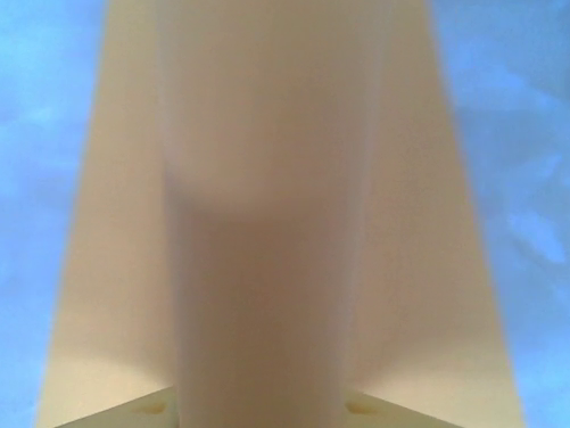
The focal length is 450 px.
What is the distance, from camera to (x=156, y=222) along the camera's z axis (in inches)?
4.39

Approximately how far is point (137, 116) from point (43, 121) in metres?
0.02

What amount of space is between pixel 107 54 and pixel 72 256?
2.04 inches

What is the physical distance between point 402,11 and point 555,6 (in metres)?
0.04

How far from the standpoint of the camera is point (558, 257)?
0.11 meters

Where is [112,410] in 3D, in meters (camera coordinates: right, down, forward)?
(-0.030, 0.034, 0.074)

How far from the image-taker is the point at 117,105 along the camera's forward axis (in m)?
0.11

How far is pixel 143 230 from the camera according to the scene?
0.11m

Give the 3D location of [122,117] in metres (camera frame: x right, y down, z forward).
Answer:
(-0.040, -0.024, 0.110)

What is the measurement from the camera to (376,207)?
0.11m

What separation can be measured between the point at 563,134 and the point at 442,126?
2.8cm

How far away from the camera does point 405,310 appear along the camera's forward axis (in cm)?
11.3

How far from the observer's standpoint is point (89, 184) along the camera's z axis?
0.364 ft

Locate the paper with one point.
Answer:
[272,187]

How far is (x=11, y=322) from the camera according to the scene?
11.3 centimetres
